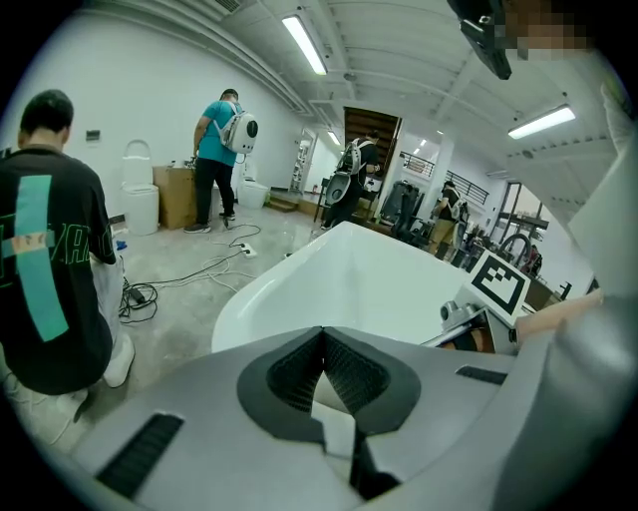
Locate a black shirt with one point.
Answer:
(50, 269)

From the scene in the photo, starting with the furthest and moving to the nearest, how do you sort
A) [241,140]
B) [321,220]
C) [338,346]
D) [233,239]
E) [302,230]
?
[321,220] → [302,230] → [233,239] → [241,140] → [338,346]

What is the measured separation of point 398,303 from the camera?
65.4 centimetres

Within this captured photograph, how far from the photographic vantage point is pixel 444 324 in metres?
0.151

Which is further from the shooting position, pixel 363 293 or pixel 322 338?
pixel 363 293

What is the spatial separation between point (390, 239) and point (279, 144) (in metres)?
3.552

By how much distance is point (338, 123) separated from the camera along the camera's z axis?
3305 mm

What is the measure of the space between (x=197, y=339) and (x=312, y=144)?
16.440ft

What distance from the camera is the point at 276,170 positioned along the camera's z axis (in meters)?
3.243

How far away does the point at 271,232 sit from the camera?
1913mm

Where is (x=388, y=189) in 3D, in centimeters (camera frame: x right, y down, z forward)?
(147.0, -146.3, 284.1)

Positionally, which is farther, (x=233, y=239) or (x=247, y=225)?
(x=247, y=225)

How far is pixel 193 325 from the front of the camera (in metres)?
0.641

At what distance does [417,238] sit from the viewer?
6.480ft

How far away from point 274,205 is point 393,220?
2.464 meters

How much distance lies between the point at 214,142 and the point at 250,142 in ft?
1.149

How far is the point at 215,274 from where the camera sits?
1003 millimetres

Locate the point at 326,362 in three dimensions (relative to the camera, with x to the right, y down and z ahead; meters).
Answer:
(0.006, 0.074, 0.094)
